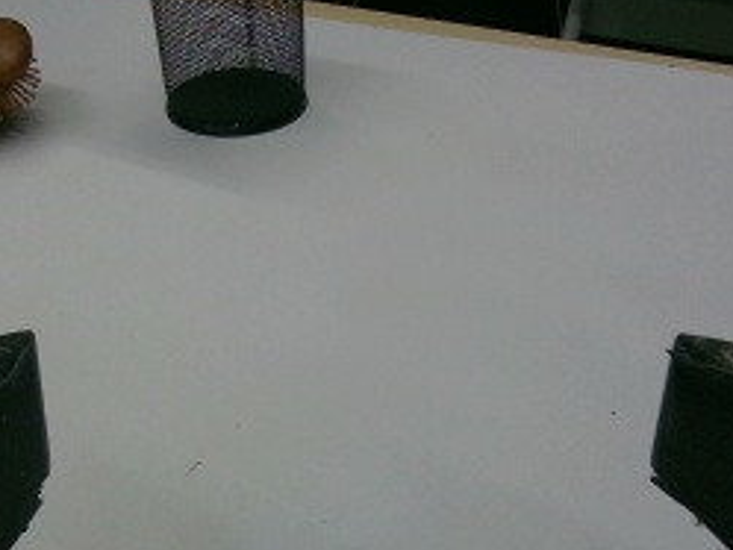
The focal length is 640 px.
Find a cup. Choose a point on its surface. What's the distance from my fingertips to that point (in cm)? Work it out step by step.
Where the fingertips would meet: at (340, 350), depth ≈ 11.2 cm
Cup: at (228, 4), depth ≈ 30.5 cm
Forward = object depth - fingertip depth = 30.5 - 11.2 = 19.3 cm
Right of the fingertips ≈ -3.8 cm
Down from the fingertips ≈ -15.4 cm
Distance = √(forward² + right² + down²) = √(19.3² + (-3.8)² + (-15.4)²) = 25.0 cm
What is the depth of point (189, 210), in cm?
29.7
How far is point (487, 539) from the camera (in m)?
0.17
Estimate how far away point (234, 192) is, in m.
0.31
